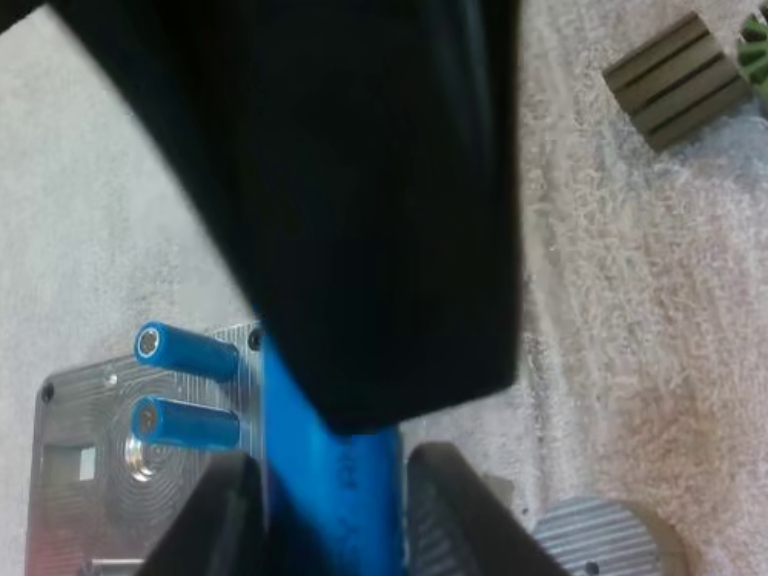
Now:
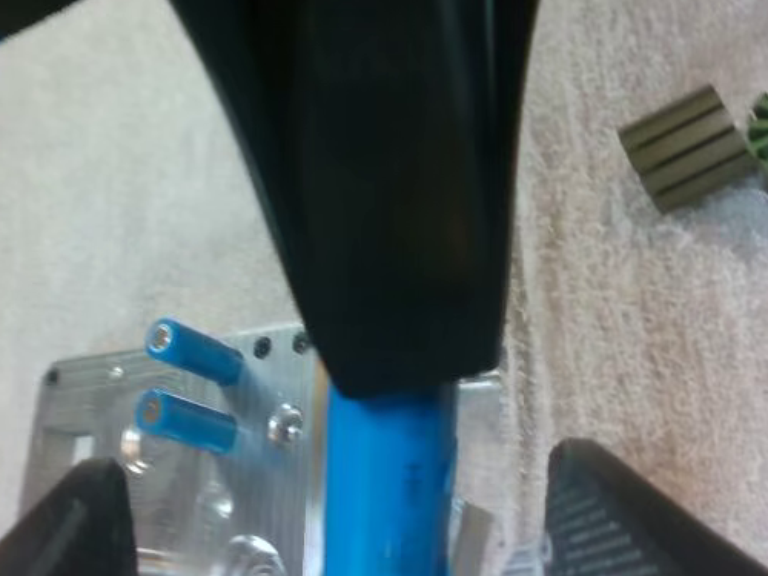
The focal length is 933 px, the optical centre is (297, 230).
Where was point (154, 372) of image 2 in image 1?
[149, 376]
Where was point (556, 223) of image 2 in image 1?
[548, 175]
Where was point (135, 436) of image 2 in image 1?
[137, 445]
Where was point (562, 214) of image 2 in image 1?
[553, 164]
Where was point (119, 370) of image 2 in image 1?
[114, 378]
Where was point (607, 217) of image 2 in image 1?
[600, 162]
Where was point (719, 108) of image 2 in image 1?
[706, 35]
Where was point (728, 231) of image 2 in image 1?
[728, 162]
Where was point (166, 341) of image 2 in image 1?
[155, 345]
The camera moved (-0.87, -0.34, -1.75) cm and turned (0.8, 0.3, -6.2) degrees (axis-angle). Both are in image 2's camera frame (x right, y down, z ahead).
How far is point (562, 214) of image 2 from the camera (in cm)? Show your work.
Same point in image 1: (553, 164)
Lens distortion: small
With the camera's turn undone = (553, 164) rotated by (-0.8, -0.3, 6.2) degrees = (553, 205)
Parallax in x = 553 - 562 = -9 px, too small to triangulate
Estimated depth: about 42.6 cm
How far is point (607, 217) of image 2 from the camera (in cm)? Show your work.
Same point in image 1: (600, 162)
Lens distortion: small
With the camera's turn undone = (600, 162) rotated by (-0.8, -0.3, 6.2) degrees = (599, 208)
Parallax in y = 208 - 217 = -9 px, too small to triangulate
Estimated depth: about 41.4 cm
